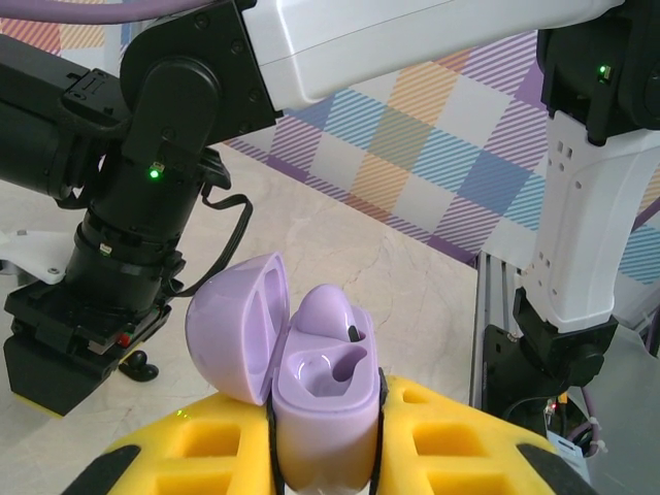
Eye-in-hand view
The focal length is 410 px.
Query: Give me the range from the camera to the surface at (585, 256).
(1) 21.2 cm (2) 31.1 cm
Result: (2) 31.1 cm
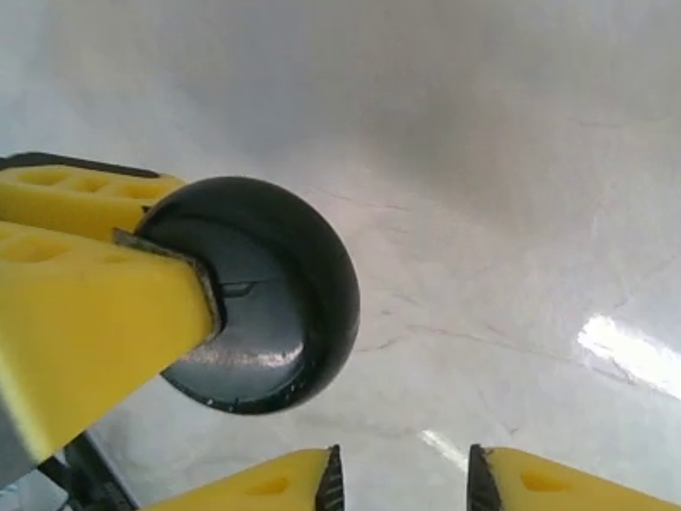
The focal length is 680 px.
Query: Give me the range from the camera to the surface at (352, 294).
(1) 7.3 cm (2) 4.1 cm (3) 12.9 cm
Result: (3) 12.9 cm
